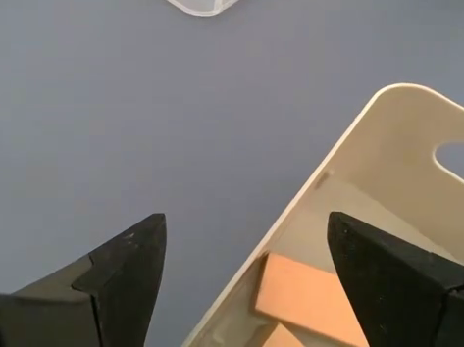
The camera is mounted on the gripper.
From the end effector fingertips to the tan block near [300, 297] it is 6.4 centimetres.
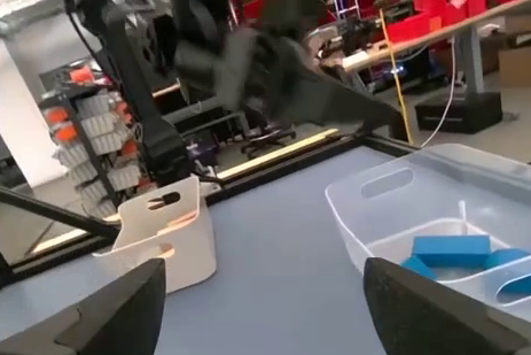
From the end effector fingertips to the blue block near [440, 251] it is 28.1 centimetres.
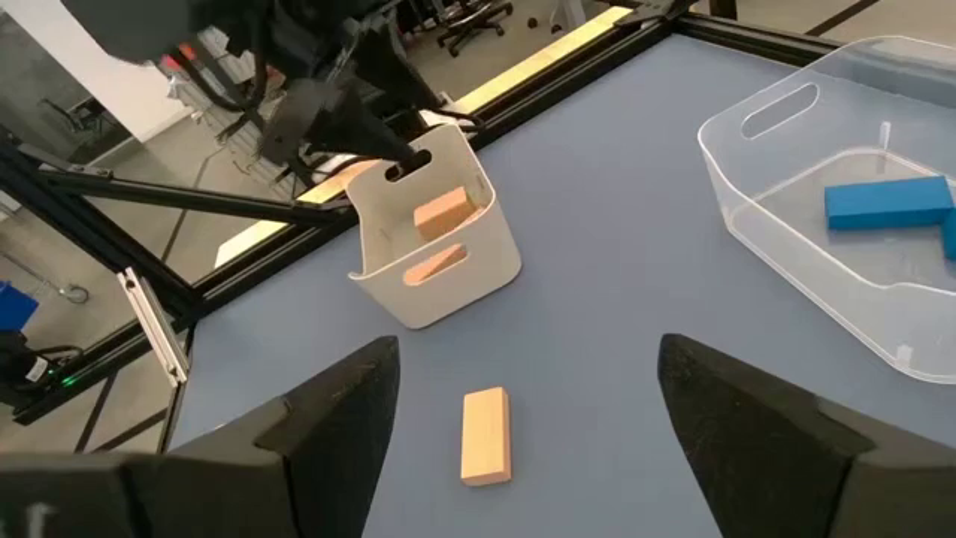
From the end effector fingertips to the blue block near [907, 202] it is 31.7 centimetres.
